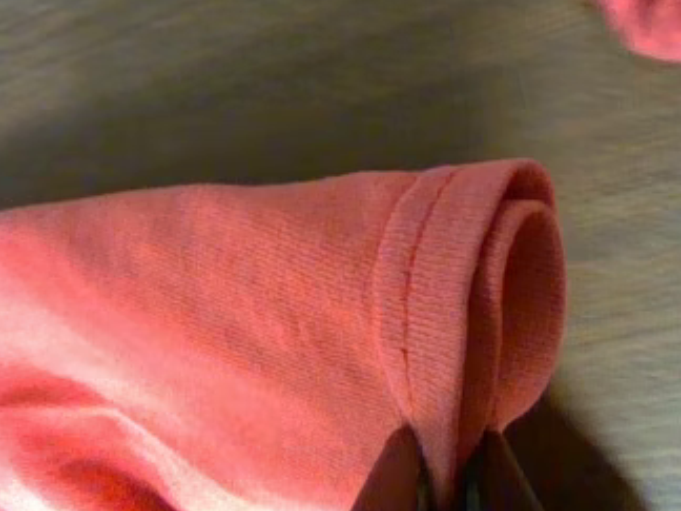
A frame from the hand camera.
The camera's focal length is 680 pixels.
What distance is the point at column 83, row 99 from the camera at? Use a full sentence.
Relative to the camera, the point at column 83, row 99 sits at a depth of 19.1 centimeters.
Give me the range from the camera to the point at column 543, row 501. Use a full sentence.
As far as I can tell, the point at column 543, row 501 is 15.4 centimeters from the camera.
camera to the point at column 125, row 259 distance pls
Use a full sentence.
As far as I can tell, the point at column 125, row 259 is 16.3 centimeters from the camera.
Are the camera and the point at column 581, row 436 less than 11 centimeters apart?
No
